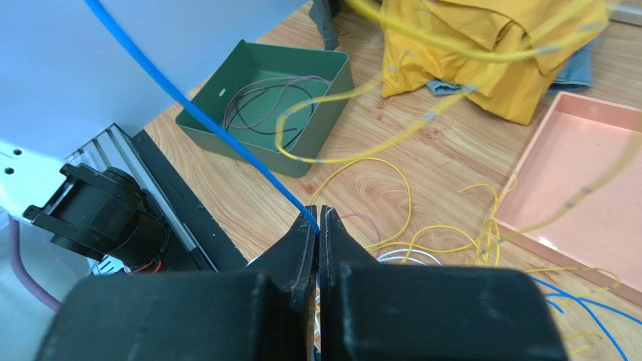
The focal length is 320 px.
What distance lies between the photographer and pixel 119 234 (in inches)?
13.17

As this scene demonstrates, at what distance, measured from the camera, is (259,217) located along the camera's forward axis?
0.41 metres

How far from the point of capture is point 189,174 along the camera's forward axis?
489 millimetres

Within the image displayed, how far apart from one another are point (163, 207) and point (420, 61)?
41.1 centimetres

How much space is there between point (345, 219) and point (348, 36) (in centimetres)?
35.3

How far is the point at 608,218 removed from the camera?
305 millimetres

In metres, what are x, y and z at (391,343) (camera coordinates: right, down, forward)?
(0.007, 0.015, 0.030)

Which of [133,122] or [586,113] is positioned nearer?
[586,113]

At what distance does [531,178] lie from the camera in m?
0.34

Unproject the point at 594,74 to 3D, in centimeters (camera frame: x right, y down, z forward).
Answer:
(34.3, -12.9, 39.6)

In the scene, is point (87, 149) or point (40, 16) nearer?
point (40, 16)

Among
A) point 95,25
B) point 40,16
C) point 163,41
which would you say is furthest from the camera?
point 163,41

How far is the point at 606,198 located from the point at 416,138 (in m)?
0.20

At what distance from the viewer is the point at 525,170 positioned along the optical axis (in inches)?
13.66

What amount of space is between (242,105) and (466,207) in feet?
1.24

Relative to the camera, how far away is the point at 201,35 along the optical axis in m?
0.62

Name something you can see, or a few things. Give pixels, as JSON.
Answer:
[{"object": "green tray", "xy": [249, 146]}]

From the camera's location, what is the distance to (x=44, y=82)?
0.51m
